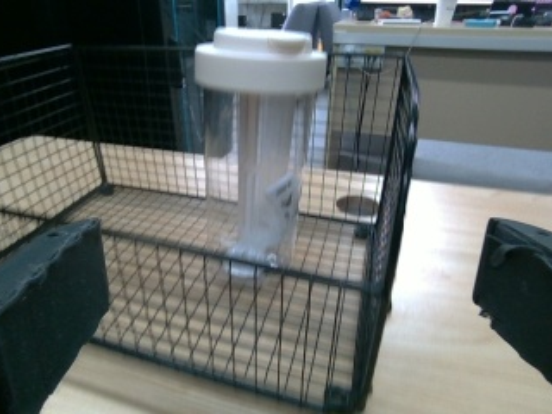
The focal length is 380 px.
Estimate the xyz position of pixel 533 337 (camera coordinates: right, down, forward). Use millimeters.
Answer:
(50, 25, 75)

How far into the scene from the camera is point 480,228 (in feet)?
1.274

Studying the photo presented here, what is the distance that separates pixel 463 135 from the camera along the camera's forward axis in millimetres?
1512

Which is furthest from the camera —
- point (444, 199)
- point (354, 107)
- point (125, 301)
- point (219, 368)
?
point (354, 107)

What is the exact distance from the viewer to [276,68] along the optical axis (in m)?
0.210

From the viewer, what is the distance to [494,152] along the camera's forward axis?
2326 mm

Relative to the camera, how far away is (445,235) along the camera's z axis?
0.375 meters

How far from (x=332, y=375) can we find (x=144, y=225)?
0.238m

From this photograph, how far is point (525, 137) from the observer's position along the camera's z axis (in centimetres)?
146.5

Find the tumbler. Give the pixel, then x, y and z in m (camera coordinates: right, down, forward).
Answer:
(263, 138), at (-0.008, -0.042, 0.233)

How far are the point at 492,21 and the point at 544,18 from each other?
229 mm

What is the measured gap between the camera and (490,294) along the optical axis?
87mm

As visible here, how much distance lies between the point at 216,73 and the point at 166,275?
0.578 ft

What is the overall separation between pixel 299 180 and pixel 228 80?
8.7 cm

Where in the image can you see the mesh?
(238, 328)

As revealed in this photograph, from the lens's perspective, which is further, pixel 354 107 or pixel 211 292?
pixel 354 107

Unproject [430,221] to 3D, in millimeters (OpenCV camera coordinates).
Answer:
(160, 15, 398)

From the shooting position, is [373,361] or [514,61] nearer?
[373,361]

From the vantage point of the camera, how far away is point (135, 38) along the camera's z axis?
129.7 centimetres
